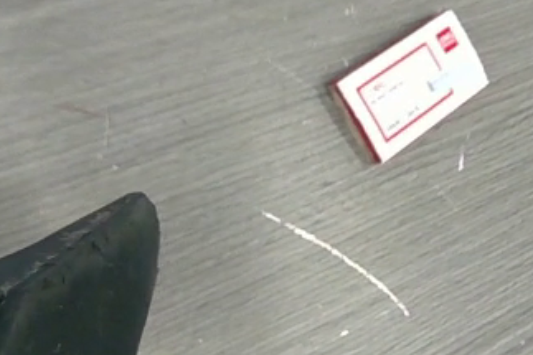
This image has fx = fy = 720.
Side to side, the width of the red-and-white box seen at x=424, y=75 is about 3.7 centimeters.
